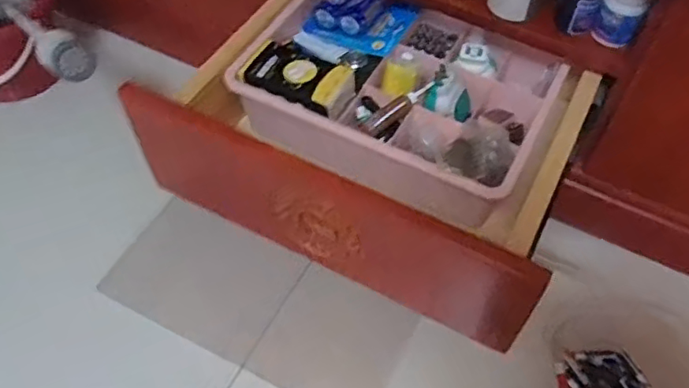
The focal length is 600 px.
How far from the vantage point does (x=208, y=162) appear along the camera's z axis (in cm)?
58.4

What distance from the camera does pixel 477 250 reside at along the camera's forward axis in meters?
0.48

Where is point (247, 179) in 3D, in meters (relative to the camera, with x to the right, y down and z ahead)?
(-0.089, -0.014, 0.567)

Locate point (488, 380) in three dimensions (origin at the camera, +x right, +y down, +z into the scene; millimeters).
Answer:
(154, 199, 634)

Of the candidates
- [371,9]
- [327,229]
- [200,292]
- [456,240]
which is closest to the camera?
[456,240]

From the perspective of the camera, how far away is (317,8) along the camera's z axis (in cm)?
69.6

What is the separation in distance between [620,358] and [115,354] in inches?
26.05

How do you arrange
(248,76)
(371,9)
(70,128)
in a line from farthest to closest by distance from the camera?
(70,128), (371,9), (248,76)

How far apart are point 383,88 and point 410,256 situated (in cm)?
20.0

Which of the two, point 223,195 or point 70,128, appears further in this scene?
point 70,128

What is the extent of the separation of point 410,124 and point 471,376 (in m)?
0.28

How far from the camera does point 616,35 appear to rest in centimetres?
57.9

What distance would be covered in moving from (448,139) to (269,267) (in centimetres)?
31.4

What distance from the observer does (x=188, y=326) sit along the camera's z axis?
747mm

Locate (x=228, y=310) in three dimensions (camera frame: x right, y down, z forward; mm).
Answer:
(-146, 147, 774)

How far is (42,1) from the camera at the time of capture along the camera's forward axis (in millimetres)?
819

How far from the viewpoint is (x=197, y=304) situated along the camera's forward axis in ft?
2.52

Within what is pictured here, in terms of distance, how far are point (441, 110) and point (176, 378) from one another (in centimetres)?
54.3

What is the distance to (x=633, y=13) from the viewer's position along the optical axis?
1.821ft

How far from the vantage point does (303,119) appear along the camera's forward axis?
23.36 inches

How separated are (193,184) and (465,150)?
27.9 cm

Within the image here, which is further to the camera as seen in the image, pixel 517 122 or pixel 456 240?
pixel 517 122

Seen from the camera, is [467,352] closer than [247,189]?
No
